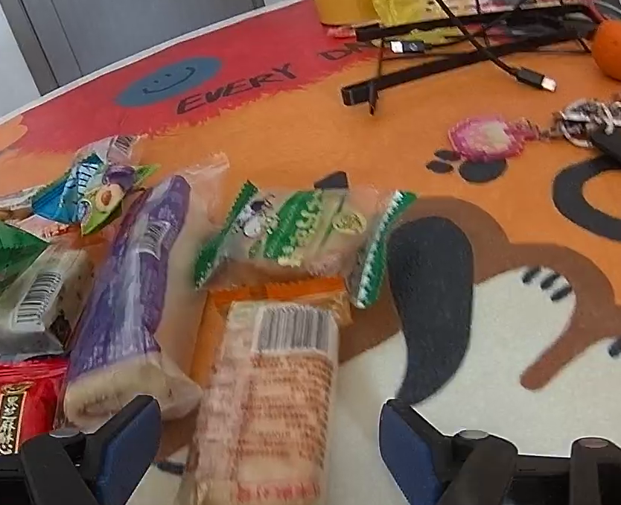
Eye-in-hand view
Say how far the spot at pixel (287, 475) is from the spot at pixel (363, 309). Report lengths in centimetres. It's about 8 cm.
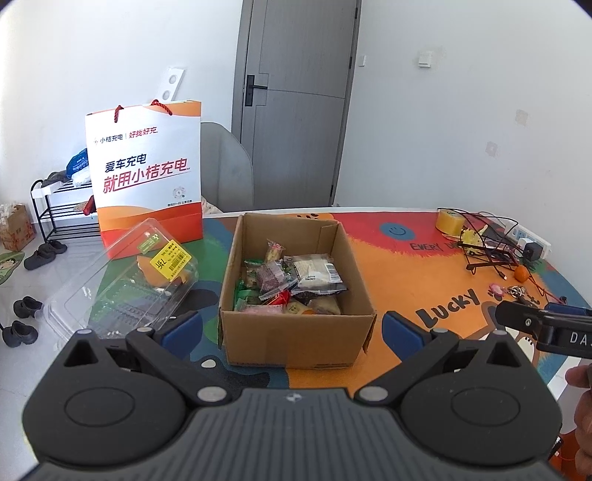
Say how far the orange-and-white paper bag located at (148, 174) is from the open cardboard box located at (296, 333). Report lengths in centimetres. It's about 35 cm.
